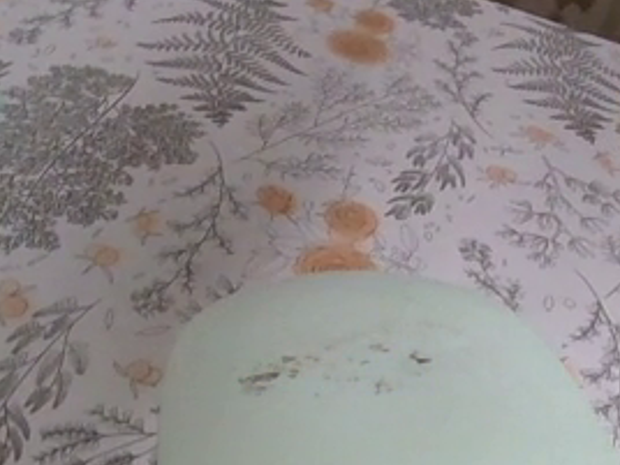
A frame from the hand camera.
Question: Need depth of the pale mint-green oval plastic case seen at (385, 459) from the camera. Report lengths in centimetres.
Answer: I'd say 7.1 cm.

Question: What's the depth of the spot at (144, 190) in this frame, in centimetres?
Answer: The spot at (144, 190) sits about 44.4 cm away.

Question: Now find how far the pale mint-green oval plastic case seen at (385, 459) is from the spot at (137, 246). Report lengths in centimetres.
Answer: About 35.3 cm apart.

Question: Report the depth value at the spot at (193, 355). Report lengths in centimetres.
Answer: 8.6 cm.

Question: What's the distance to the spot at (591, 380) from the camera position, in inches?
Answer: Roughly 15.7 in.

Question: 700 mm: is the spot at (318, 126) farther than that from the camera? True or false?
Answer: False.

